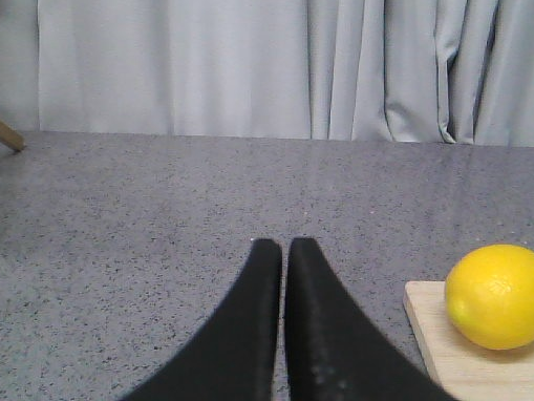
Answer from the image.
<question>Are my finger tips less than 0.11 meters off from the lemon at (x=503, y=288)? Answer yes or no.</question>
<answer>no</answer>
